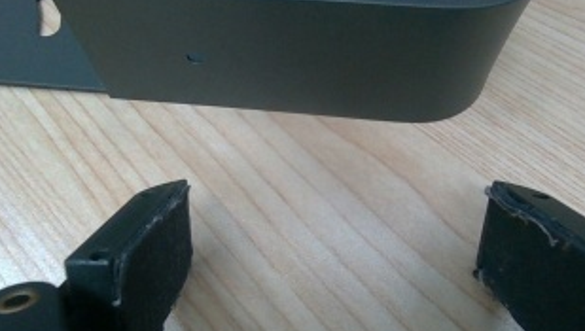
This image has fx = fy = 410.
From the viewpoint of this photo, point (211, 311) is 0.10 m away.
A string stretched from the tray wall @ (292, 48) to point (211, 311) would measure 0.07 m.
Point (495, 301) lies at roughly 0.10 m from the camera.
